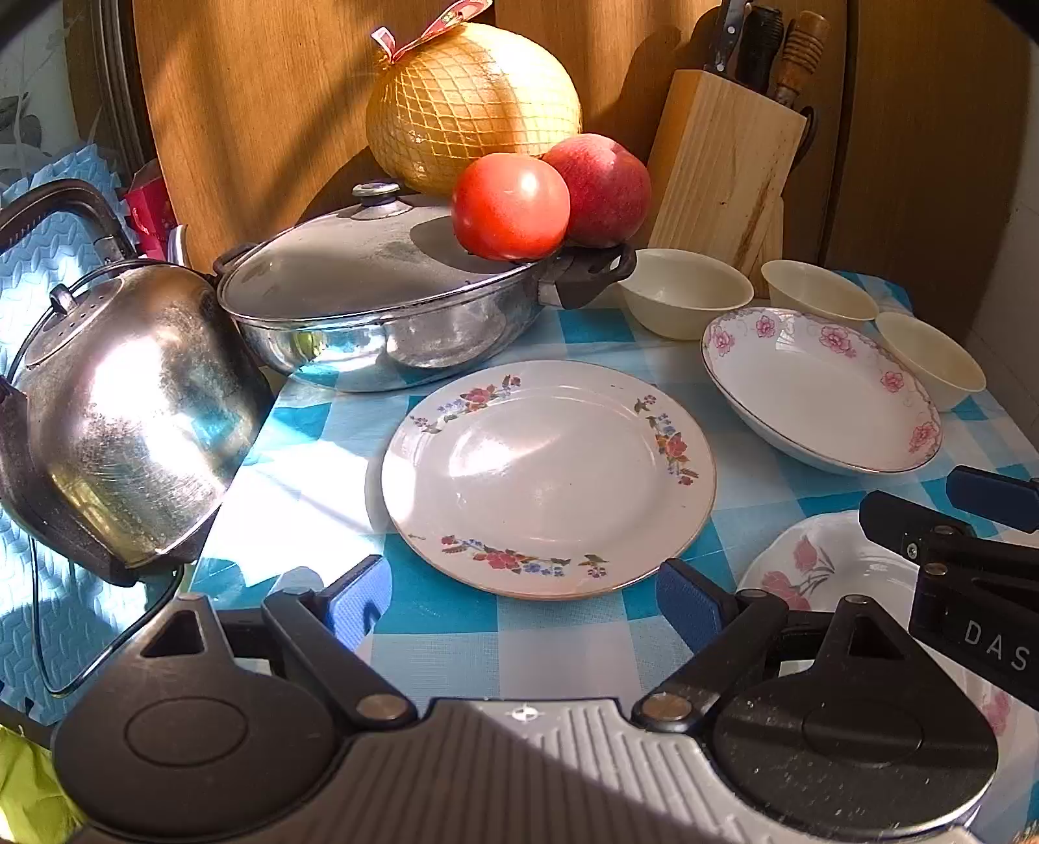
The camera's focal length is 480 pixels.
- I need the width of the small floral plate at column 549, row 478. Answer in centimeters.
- 17.1 cm
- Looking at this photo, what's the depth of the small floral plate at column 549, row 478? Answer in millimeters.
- 253 mm
